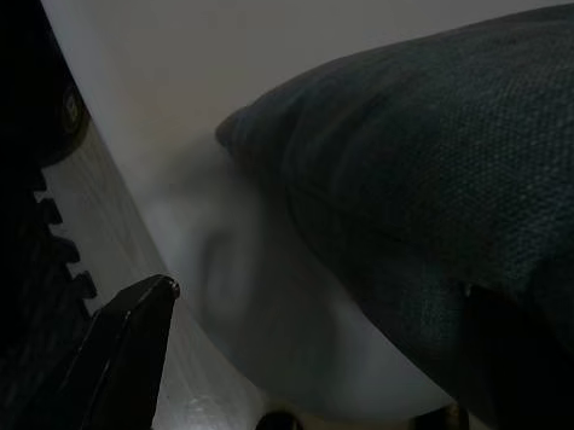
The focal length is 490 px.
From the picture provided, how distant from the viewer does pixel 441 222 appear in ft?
0.30

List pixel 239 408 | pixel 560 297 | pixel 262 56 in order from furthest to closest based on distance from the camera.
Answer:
pixel 239 408, pixel 262 56, pixel 560 297

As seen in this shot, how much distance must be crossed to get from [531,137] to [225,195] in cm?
21.5

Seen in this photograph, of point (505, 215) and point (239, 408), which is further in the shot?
point (239, 408)

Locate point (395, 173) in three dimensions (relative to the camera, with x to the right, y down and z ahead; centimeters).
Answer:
(2.4, -0.9, 10.8)

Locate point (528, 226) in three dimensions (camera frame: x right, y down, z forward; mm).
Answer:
(38, 2, 76)

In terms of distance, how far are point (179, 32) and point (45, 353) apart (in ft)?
1.62

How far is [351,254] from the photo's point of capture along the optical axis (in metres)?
0.14

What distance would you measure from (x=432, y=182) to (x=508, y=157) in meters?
0.02

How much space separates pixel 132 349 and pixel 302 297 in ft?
0.67

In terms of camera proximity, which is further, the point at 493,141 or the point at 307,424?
the point at 307,424

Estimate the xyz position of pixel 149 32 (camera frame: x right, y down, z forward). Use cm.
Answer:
(-7.8, -10.3, 28.4)

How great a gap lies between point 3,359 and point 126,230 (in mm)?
223

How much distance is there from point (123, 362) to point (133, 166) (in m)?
0.21

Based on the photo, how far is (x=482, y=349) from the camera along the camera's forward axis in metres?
0.09

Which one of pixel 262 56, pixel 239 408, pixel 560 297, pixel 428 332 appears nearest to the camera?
pixel 560 297

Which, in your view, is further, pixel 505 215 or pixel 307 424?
pixel 307 424

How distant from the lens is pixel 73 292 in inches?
25.38

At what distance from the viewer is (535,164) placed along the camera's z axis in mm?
78

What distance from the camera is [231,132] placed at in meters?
0.26

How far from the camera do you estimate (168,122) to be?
281mm

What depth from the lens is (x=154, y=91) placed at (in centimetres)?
28.2

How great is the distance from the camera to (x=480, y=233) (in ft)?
0.27
